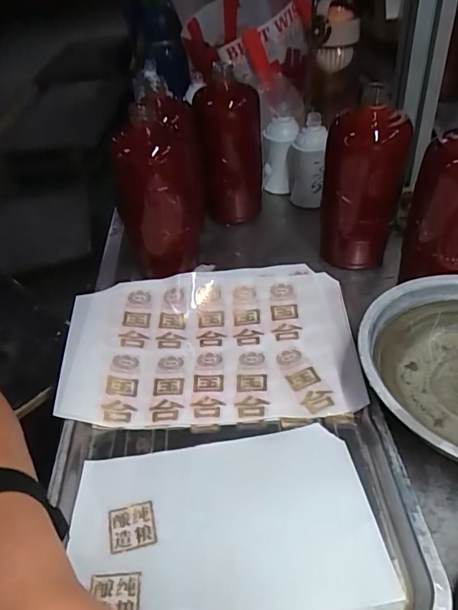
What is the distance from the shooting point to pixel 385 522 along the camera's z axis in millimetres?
316

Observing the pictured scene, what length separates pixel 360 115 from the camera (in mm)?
478

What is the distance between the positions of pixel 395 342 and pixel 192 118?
0.384m

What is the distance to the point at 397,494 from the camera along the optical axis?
320 millimetres

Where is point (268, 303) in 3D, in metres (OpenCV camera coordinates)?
(0.043, -0.001, 0.497)

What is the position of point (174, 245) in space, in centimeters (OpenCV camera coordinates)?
(-6.4, -7.0, 53.6)

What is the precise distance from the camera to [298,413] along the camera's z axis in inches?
15.44

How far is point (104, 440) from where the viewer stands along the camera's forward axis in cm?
38.3

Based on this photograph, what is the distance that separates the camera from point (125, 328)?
0.477 meters

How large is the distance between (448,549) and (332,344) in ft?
0.622

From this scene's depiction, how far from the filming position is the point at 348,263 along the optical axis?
55.5 cm

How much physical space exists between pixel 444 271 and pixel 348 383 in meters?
0.163

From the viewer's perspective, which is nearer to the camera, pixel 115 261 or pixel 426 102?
pixel 426 102

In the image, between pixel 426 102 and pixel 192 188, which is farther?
pixel 192 188

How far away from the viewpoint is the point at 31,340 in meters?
0.811

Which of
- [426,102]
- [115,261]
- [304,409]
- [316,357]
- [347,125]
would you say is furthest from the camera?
[115,261]

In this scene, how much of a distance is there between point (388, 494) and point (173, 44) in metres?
0.955

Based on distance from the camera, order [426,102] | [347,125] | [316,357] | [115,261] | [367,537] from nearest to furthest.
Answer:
[367,537] → [316,357] → [347,125] → [426,102] → [115,261]

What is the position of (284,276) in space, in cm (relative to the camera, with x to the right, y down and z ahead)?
(6.4, -3.3, 51.8)

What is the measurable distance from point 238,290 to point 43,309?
0.496m

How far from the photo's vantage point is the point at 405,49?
51.9 cm

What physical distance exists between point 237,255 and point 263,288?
109 mm

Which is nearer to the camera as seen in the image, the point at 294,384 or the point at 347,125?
the point at 294,384
